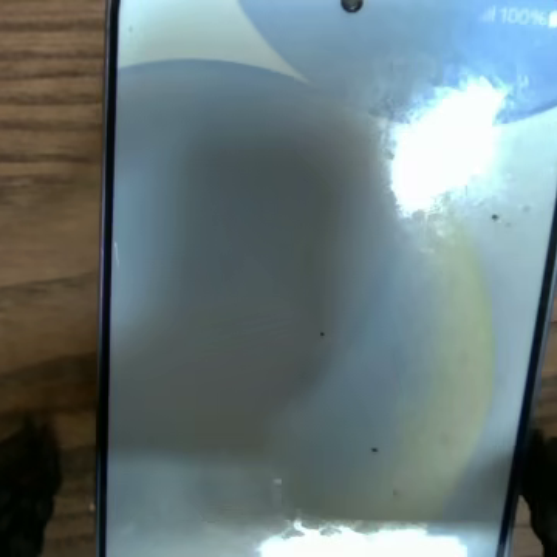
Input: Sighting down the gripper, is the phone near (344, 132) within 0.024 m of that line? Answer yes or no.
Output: no
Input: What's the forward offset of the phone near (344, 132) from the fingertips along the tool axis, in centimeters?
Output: 1.3 cm
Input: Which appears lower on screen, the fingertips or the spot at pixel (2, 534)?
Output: the spot at pixel (2, 534)
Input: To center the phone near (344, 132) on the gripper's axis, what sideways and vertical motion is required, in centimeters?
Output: right by 0.9 cm; up by 5.8 cm
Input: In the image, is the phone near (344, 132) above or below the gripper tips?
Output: above
